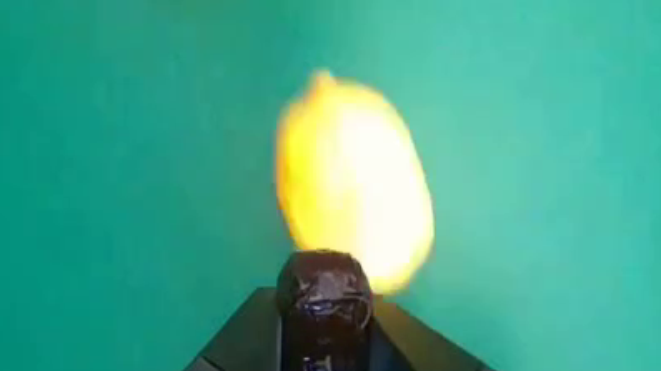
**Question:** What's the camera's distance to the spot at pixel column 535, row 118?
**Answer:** 0.210 m

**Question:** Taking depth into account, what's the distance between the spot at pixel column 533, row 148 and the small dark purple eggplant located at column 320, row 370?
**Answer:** 0.147 m

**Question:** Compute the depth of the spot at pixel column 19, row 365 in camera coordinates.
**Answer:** 0.203 m

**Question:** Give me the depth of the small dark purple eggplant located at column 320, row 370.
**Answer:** 0.091 m

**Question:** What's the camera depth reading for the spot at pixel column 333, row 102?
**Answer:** 0.177 m

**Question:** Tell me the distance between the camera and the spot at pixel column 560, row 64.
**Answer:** 0.213 m

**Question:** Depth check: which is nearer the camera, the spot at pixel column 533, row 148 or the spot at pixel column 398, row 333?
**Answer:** the spot at pixel column 398, row 333

